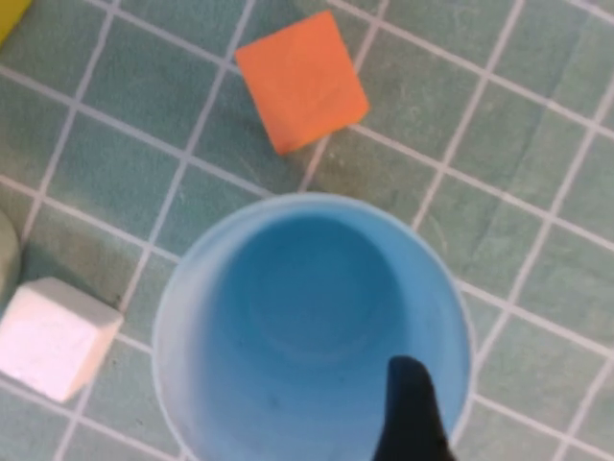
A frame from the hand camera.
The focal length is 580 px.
[INFO] the orange block z-depth (cm): 19
[INFO] width across the orange block (cm): 4
